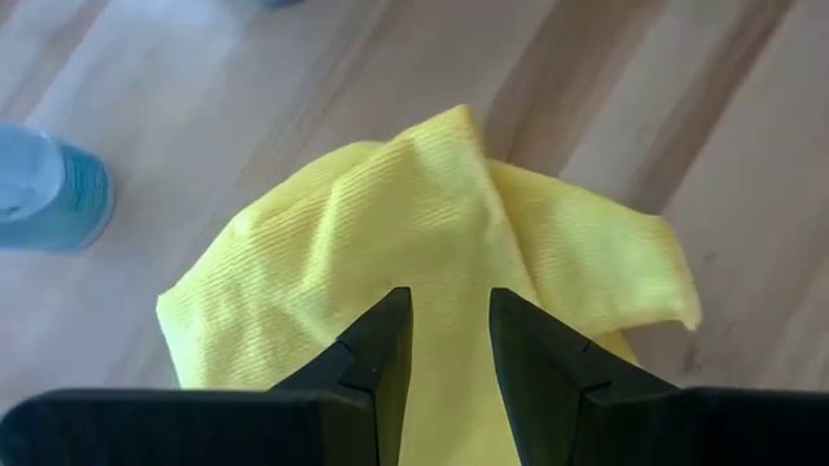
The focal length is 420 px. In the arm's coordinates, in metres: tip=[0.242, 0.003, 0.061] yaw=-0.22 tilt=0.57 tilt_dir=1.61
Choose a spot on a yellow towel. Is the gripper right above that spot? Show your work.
Yellow towel: pixel (412, 214)
Going straight down, the gripper lands at: (466, 315)
Error right in the picture ≈ -0.017 m
Error up in the picture ≈ 0.036 m
Picture right, in the arm's axes = (cos(yaw), sin(yaw)) = (cos(-0.22), sin(-0.22)) = (0.976, -0.218)
Picture up, in the arm's axes = (-sin(yaw), cos(yaw)) = (0.218, 0.976)
Move = error right × picture right + error up × picture up = -0.017 × (0.976, -0.218) + 0.036 × (0.218, 0.976) = (-0.009, 0.039) m
Target = tip + move = (0.242, 0.003) + (-0.009, 0.039) = (0.233, 0.042) m
Distance to move = √((-0.009)² + 0.039²) = 0.040 m
Lined up (within 0.02 m)? 0.040 ≥ 0.02, so no
